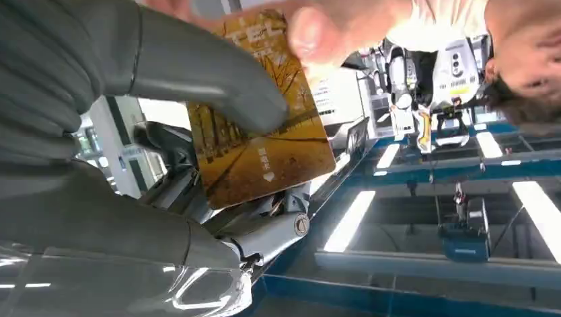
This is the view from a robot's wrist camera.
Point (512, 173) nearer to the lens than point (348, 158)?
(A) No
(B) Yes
B
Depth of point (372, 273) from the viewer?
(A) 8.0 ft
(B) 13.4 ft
A
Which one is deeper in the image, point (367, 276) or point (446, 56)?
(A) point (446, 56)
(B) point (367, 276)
B
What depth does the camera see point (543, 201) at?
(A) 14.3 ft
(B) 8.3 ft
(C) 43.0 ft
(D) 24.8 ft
B
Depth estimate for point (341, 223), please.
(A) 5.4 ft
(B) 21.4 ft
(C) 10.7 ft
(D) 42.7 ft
C
